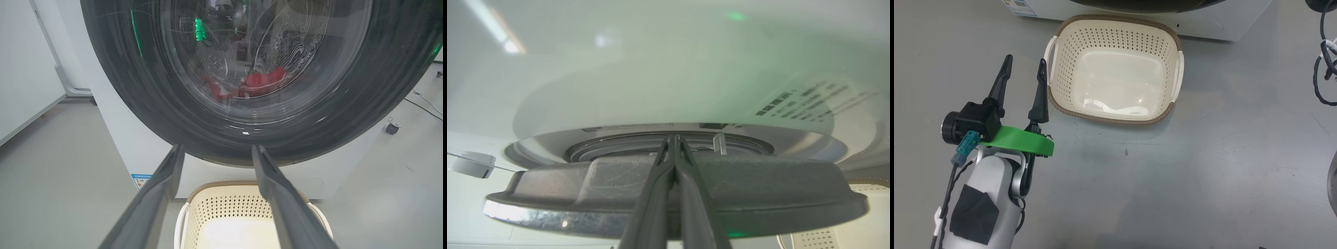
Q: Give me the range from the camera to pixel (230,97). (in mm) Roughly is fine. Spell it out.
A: three hundred twenty-eight millimetres
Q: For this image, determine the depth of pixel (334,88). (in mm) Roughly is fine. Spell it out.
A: two hundred seventy-eight millimetres
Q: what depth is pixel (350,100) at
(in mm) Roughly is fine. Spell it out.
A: two hundred sixty-five millimetres
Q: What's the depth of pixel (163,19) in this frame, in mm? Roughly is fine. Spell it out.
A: two hundred forty-two millimetres
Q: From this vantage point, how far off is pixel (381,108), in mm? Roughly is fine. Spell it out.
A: two hundred fifty-three millimetres
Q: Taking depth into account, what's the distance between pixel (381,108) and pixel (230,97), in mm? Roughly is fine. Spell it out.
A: two hundred forty-four millimetres
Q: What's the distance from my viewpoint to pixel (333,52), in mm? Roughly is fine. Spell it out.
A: two hundred seventy-four millimetres
